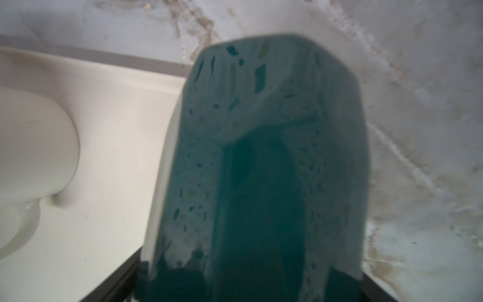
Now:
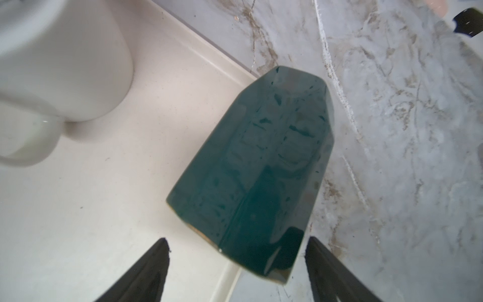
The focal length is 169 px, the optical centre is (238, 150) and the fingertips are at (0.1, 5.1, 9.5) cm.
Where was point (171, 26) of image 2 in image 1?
[82, 69]
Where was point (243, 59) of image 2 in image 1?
[169, 55]
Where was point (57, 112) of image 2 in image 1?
[25, 200]
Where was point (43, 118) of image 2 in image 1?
[23, 207]
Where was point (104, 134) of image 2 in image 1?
[78, 196]
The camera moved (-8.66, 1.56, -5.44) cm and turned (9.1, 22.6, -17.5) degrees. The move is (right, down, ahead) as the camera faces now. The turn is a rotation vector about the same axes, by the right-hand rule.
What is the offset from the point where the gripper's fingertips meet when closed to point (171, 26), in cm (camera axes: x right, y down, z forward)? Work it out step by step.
Same point in image 1: (82, 69)
Lens distortion: small
Corrected for the turn = (82, 69) rotated by (-9.1, -22.6, 17.5) degrees = (-29, -11)
Disparity in x = -29 - 171 = -200 px
Pixels from centre = -29 - 238 = -267 px
Depth = (focal length * move right - pixels from centre * move ahead) / disparity = (169 * (-8.66) - (-267) * (-5.44)) / (-200) = (-1463.54 - 1452.48) / (-200) = -2916.02 / (-200) = 14.6 cm
Right of the camera: about -5.8 cm
Down from the camera: about -9.9 cm
Offset = (right, down, depth) - fingertips = (-5.8, -9.9, 14.6) - (0.1, 5.1, 9.5) = (-5.9, -15.0, 5.1) cm
Between the fingers? no
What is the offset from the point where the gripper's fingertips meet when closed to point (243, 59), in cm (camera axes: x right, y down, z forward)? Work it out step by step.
Same point in image 1: (169, 55)
Lens distortion: small
Corrected for the turn = (169, 55) rotated by (-9.1, -22.6, 17.5) degrees = (121, 42)
Disparity in x = 121 - 243 = -122 px
Pixels from centre = 121 - 238 = -117 px
Depth = (focal length * move right - pixels from centre * move ahead) / disparity = (169 * (-8.66) - (-117) * (-5.44)) / (-122) = (-1463.54 - 636.48) / (-122) = -2100.02 / (-122) = 17.2 cm
Right of the camera: about 0.5 cm
Down from the camera: about -8.6 cm
Offset = (right, down, depth) - fingertips = (0.5, -8.6, 17.2) - (0.1, 5.1, 9.5) = (0.4, -13.7, 7.7) cm
Between the fingers? no
